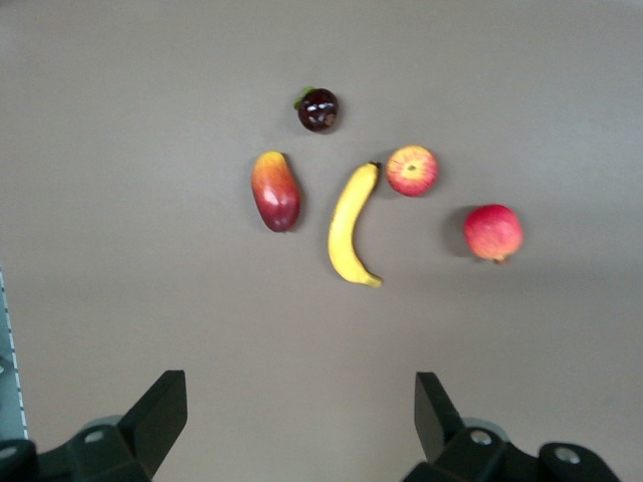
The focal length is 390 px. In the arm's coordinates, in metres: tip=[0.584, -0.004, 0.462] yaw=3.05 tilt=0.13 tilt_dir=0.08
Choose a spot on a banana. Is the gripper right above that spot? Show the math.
Banana: at (363, 181)
Where the gripper would land: (355, 252)
Gap right in the image ≈ 0.014 m
Gap up in the image ≈ 0.110 m
Image right, in the arm's axes = (cos(yaw), sin(yaw)) = (cos(3.05), sin(3.05)) = (-0.996, 0.091)
Image up, in the arm's axes = (-sin(yaw), cos(yaw)) = (-0.091, -0.996)
Move = gap right * image right + gap up * image up = 0.014 * (-0.996, 0.091) + 0.110 * (-0.091, -0.996) = (-0.024, -0.108) m
Target = tip + move = (0.584, -0.004) + (-0.024, -0.108) = (0.560, -0.112) m
Length of the move = sqrt((-0.024)^2 + (-0.108)^2) = 0.111 m
Lined up (within 0.02 m)? 0.111 >= 0.02, so no
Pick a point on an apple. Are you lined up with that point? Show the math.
Apple: at (412, 166)
Where the gripper would land: (355, 252)
Gap right in the image ≈ 0.082 m
Gap up in the image ≈ 0.127 m
Image right, in the arm's axes = (cos(yaw), sin(yaw)) = (cos(3.05), sin(3.05)) = (-0.996, 0.091)
Image up, in the arm's axes = (-sin(yaw), cos(yaw)) = (-0.091, -0.996)
Move = gap right * image right + gap up * image up = 0.082 * (-0.996, 0.091) + 0.127 * (-0.091, -0.996) = (-0.093, -0.119) m
Target = tip + move = (0.584, -0.004) + (-0.093, -0.119) = (0.491, -0.123) m
Length of the move = sqrt((-0.093)^2 + (-0.119)^2) = 0.151 m
Lined up (within 0.02 m)? 0.151 >= 0.02, so no
